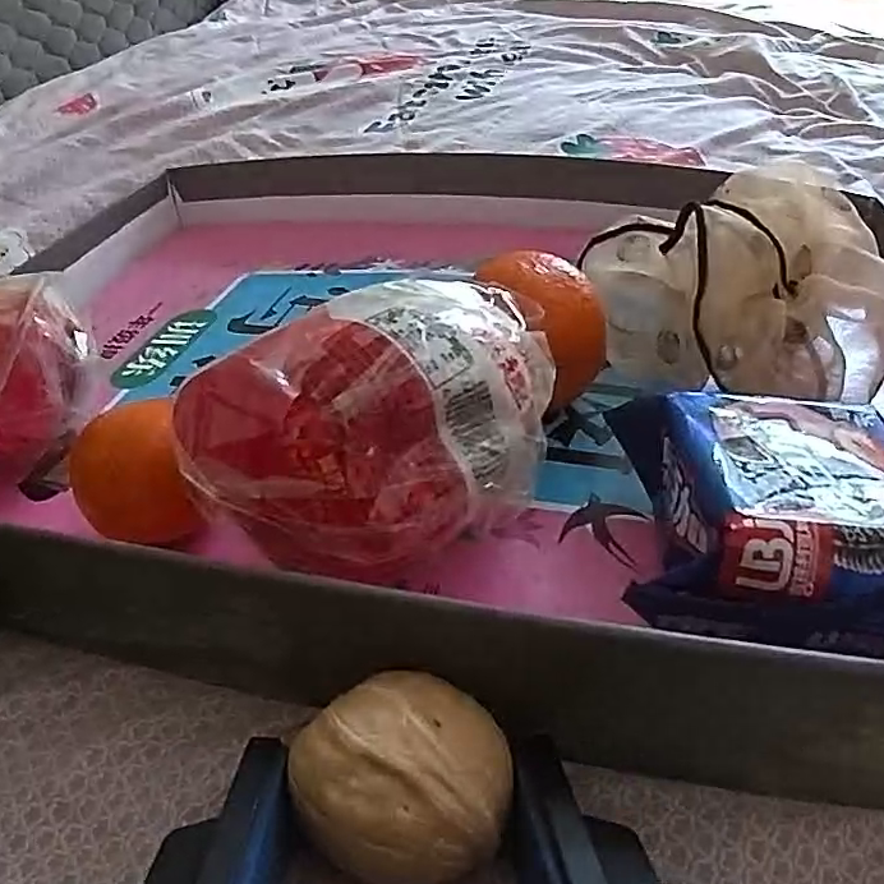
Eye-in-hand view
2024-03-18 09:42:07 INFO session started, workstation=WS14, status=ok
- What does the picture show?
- A gripper holds a walnut in front of a shallow box containing oranges and wrapped items.
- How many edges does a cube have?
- A cube has 12 edges.
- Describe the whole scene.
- A shallow box with a pink and blue printed inside sits on patterned fabric, holding two orange fruits, red items in clear wrapping, a blue package and a pale sheer item with a dark cord. In front of it, a dark gripper holds a walnut. Behind the box is rumpled pale fabric with printed lettering and red designs.
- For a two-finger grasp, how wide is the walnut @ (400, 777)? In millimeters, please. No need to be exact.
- around 32 mm
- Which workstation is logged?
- WS14
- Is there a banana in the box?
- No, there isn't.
